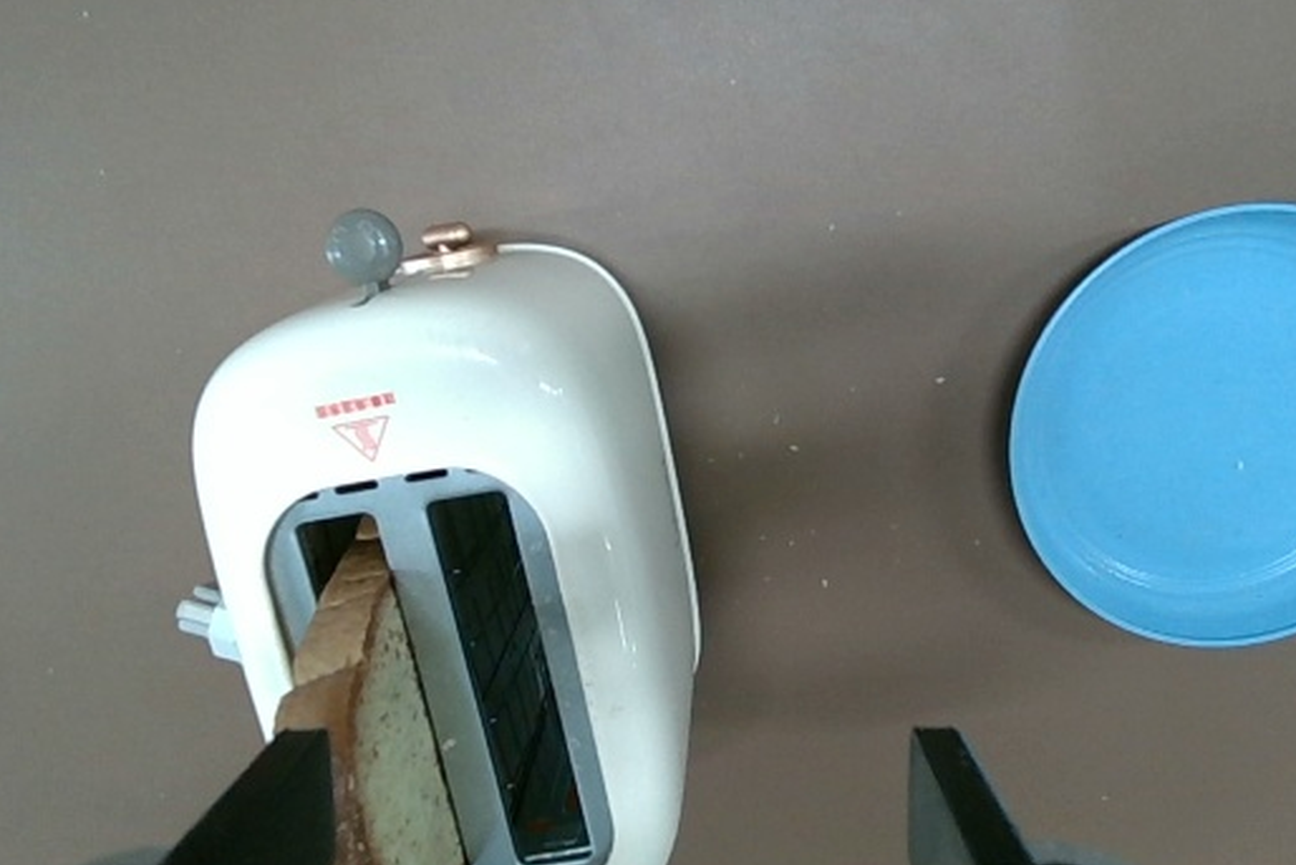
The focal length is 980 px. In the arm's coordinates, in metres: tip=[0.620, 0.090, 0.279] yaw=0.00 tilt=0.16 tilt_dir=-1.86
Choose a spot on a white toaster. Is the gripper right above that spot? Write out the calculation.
White toaster: at (500, 417)
Going straight down, the gripper lands at: (692, 364)
Error right in the picture ~ -0.048 m
Error up in the picture ~ 0.022 m (measured parallel to the ground, though from here the point appears below the landing spot)
Picture right, in the arm's axes = (cos(yaw), sin(yaw)) = (cos(0.00), sin(0.00)) = (1.000, 0.000)
Picture up, in the arm's axes = (-sin(yaw), cos(yaw)) = (0.000, 1.000)
Move = error right * picture right + error up * picture up = -0.048 * (1.000, 0.000) + 0.022 * (0.000, 1.000) = (-0.048, 0.022) m
New position = tip + move = (0.620, 0.090) + (-0.048, 0.022) = (0.572, 0.112) m
Length of the move = sqrt((-0.048)**2 + 0.022**2) = 0.053 m
Lined up (within 0.02 m)? 0.053 >= 0.02, so no
